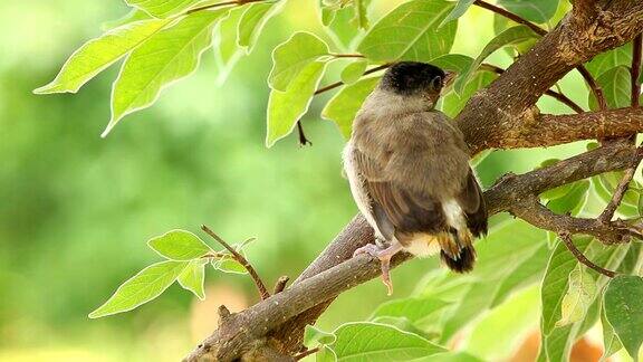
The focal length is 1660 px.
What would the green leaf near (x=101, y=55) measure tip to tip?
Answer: 7.7 centimetres.
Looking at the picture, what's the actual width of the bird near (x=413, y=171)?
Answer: 6.3 centimetres.
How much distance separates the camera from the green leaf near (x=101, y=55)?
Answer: 85.4 centimetres.
